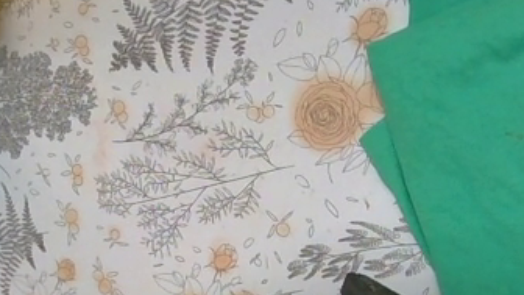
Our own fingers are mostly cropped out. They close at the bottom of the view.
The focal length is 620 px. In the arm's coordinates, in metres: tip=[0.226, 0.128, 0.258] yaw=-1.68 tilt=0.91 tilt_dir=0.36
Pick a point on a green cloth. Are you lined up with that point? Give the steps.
Green cloth: pixel (521, 149)
Where the gripper would land if lowered vertically: (388, 210)
Gap right in the picture ≈ 0.069 m
Gap up in the picture ≈ 0.036 m
Picture right, in the arm's axes = (cos(yaw), sin(yaw)) = (cos(-1.68), sin(-1.68)) = (-0.109, -0.994)
Picture up, in the arm's axes = (-sin(yaw), cos(yaw)) = (0.994, -0.109)
Move = gap right × picture right + gap up × picture up = 0.069 × (-0.109, -0.994) + 0.036 × (0.994, -0.109) = (0.028, -0.073) m
Target = tip + move = (0.226, 0.128) + (0.028, -0.073) = (0.254, 0.055) m
Distance to move = √(0.028² + (-0.073)²) = 0.078 m
Lined up (within 0.02 m)? 0.078 ≥ 0.02, so no
